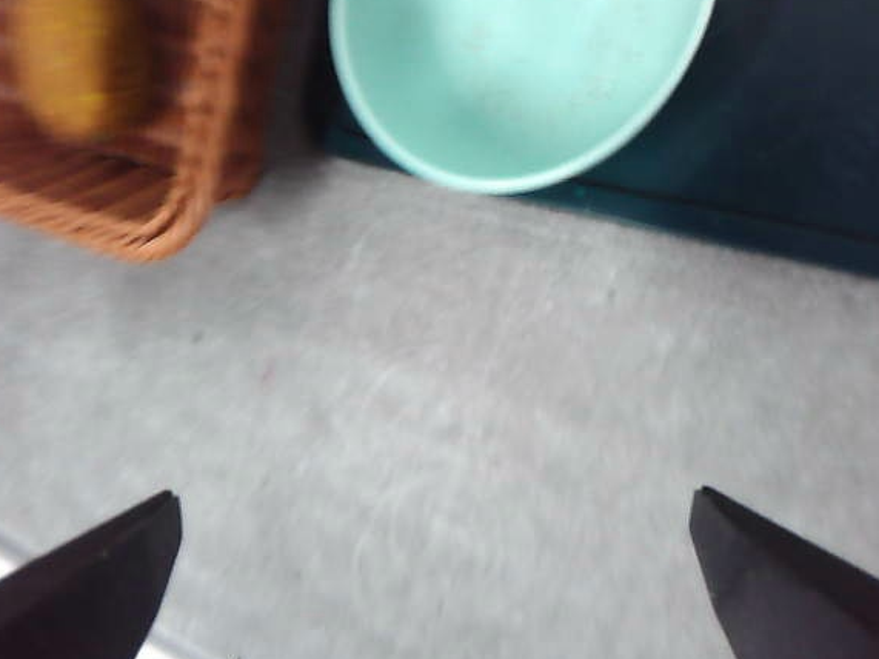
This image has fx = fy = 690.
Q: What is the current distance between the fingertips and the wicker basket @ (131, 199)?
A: 23 cm.
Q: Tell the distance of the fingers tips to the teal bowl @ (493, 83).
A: 19 cm.
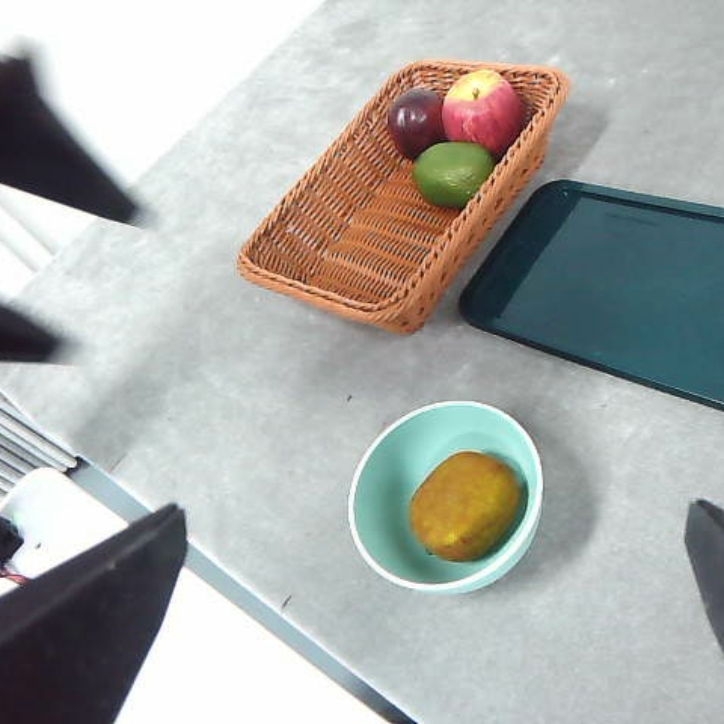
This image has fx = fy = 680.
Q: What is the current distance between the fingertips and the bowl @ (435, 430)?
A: 33 cm.
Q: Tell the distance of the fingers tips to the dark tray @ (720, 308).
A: 40 cm.
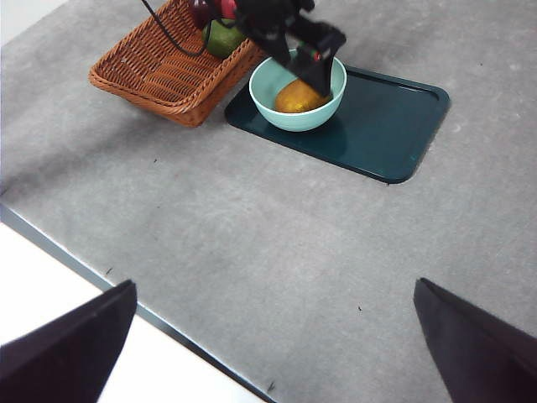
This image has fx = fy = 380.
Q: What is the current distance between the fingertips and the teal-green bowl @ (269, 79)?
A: 41 cm.
